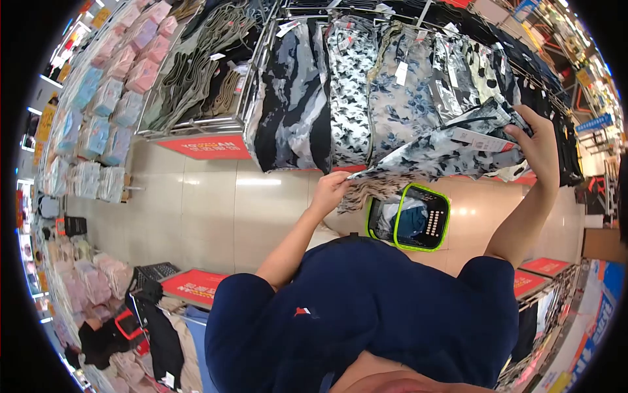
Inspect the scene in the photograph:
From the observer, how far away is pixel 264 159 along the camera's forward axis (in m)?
0.755

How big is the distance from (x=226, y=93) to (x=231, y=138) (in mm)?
329

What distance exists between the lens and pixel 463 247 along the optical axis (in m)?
1.575

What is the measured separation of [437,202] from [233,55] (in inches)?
62.46

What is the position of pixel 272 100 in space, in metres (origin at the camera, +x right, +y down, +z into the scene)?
(-0.214, -0.394, 0.728)

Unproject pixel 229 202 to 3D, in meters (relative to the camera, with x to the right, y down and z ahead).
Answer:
(-0.823, 0.038, 1.578)

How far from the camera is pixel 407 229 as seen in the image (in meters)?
1.392

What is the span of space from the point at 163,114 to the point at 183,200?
123.8cm

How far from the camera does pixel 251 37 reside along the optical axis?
769 mm

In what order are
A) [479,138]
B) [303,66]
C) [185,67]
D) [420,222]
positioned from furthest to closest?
[420,222]
[303,66]
[185,67]
[479,138]

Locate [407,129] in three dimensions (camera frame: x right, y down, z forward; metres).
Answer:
(0.304, -0.256, 0.675)

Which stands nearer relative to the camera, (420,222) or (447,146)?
(447,146)

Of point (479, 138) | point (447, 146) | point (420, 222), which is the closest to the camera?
point (479, 138)

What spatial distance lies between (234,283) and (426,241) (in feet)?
4.122

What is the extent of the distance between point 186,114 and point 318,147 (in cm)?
69.5

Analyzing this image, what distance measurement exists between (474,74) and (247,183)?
5.898 feet

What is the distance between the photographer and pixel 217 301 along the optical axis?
274mm

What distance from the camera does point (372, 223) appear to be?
1.106 meters

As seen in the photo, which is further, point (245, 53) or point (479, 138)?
point (245, 53)

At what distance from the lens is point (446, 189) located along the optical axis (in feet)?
4.978

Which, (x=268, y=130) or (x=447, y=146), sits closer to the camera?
(x=447, y=146)

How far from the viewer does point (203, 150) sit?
110.4 centimetres

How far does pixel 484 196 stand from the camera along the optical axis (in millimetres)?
1507
